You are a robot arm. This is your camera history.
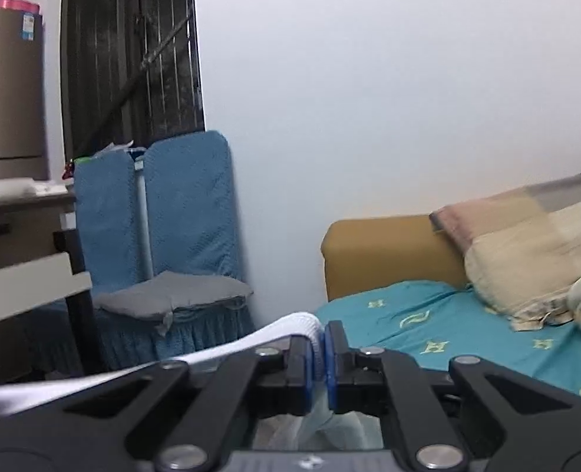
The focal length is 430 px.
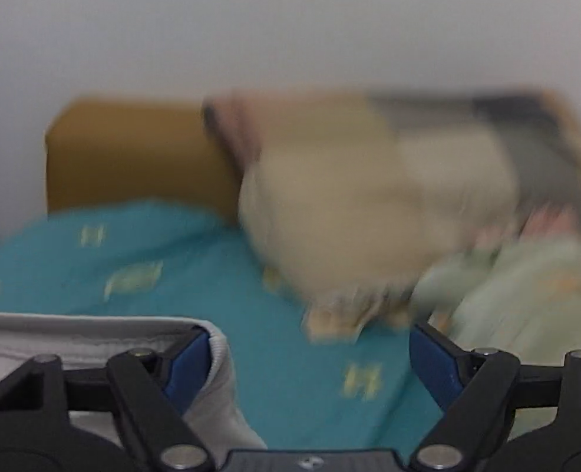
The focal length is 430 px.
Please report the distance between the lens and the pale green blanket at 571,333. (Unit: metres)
I'd say 0.242 m.

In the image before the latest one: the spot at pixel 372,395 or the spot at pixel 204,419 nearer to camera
It's the spot at pixel 204,419.

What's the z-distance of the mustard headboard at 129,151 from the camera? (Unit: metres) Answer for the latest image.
I'd say 0.697 m.

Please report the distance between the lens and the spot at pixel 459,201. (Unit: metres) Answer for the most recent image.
Roughly 0.563 m.

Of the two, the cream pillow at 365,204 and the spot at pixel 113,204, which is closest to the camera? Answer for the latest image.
That's the cream pillow at 365,204.

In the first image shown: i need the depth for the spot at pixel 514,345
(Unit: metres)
Estimated at 0.674 m.

